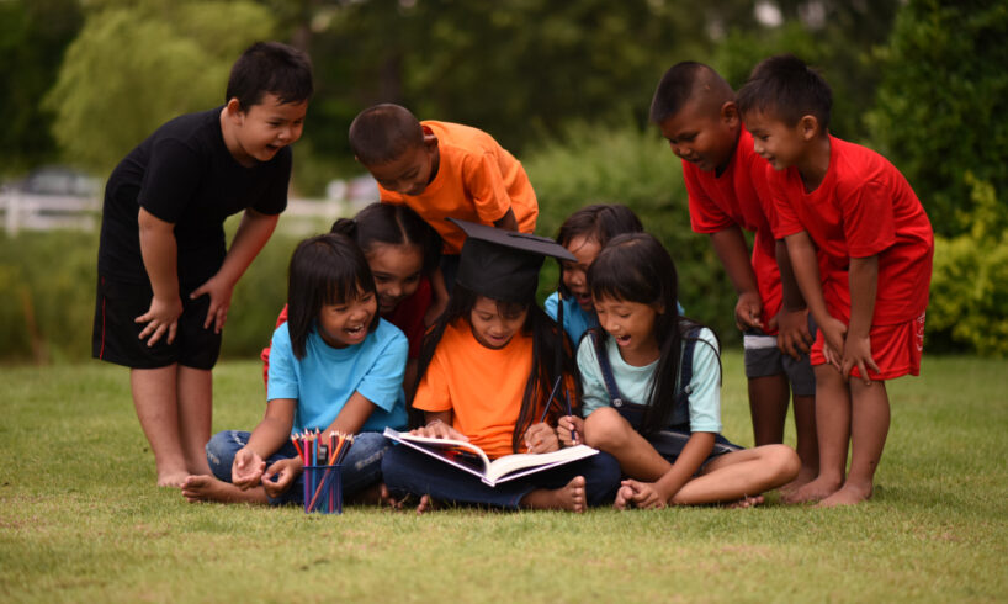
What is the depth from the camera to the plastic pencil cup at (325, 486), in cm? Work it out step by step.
Opposite edges: (322, 465), (322, 514)
True size parallel to the image plane ≈ 16.8 cm
Size in pixels = 514 - 465 = 49 px
Focal length ≈ 2060 px
Depth = focal length × true size / size in pixels = 2060 × 16.8 / 49 = 706.3 cm
